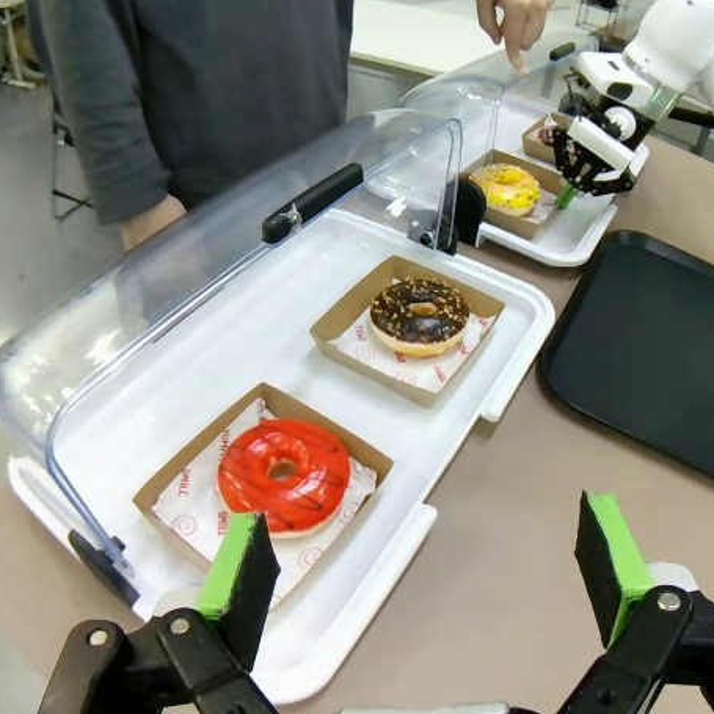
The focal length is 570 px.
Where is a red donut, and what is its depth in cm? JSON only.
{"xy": [297, 501], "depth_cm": 37.5}
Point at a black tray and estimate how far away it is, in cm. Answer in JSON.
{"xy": [664, 349], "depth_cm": 56.7}
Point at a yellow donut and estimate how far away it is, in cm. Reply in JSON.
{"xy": [510, 189], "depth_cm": 69.9}
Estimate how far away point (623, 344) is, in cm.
56.6
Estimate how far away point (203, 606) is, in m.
0.106
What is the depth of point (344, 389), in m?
0.485
